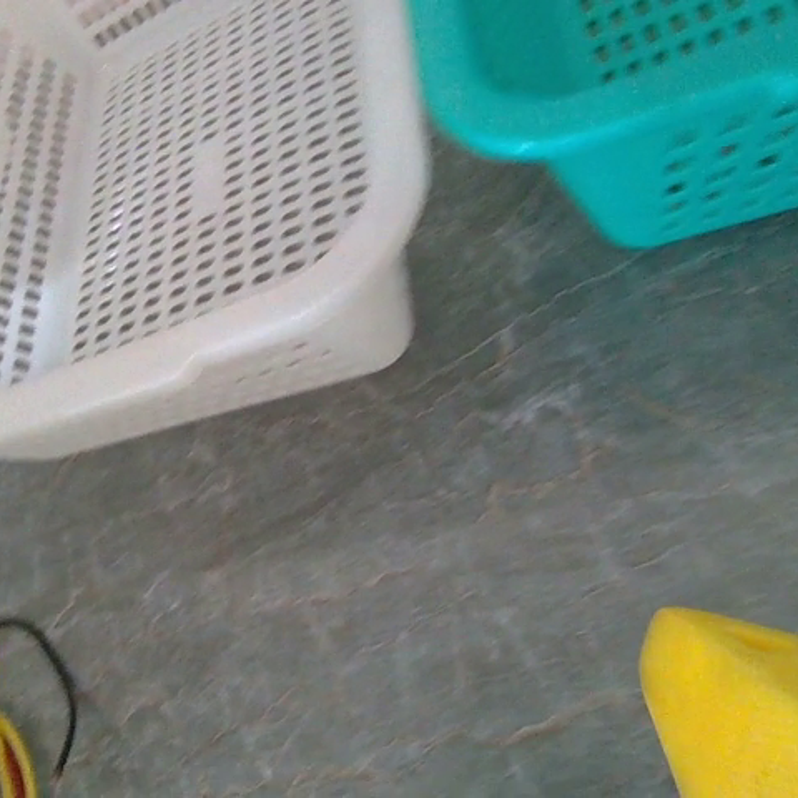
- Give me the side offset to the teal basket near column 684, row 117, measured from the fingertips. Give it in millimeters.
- 69 millimeters right
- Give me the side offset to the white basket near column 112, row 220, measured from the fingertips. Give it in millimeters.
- 115 millimeters left
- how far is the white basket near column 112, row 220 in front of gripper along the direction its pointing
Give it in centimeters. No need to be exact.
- Roughly 30 centimeters
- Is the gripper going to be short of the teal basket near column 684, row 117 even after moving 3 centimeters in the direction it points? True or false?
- True
